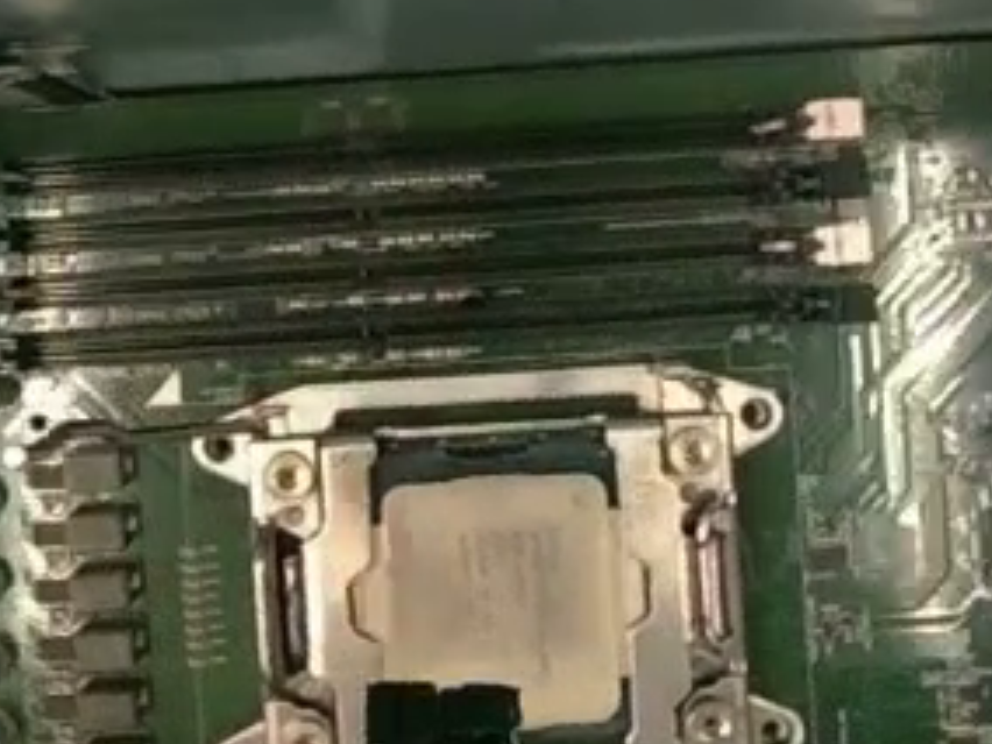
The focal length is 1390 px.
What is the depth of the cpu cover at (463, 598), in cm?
23.6
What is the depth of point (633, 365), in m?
0.24
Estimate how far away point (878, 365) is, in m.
0.24
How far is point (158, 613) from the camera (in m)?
0.24
